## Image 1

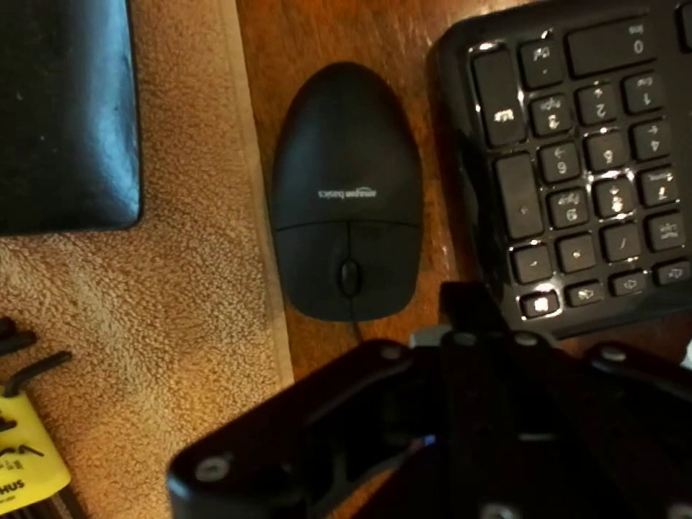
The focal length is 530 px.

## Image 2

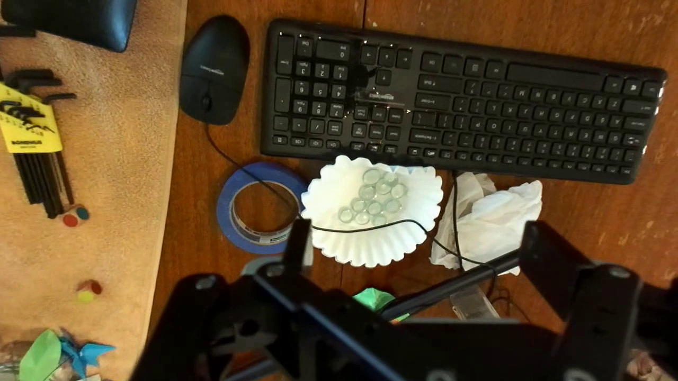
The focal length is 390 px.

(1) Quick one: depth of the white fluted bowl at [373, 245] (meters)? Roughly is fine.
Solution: Around 0.47 m
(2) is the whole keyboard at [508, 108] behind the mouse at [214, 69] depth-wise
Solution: Yes
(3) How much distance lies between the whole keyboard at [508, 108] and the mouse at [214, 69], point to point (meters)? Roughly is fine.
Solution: Around 0.31 m
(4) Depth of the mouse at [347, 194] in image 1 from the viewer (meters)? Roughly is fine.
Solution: Around 0.20 m
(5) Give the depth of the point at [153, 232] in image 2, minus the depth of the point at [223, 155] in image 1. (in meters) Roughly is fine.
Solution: 0.23 m
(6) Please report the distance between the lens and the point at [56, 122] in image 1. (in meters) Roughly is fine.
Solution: Around 0.21 m
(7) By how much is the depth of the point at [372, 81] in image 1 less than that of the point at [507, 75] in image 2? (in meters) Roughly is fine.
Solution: 0.20 m
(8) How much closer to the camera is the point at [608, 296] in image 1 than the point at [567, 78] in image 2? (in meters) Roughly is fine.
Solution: 0.21 m
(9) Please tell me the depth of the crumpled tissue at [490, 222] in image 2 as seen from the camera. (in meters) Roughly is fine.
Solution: Around 0.48 m
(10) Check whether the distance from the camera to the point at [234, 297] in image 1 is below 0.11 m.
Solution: No
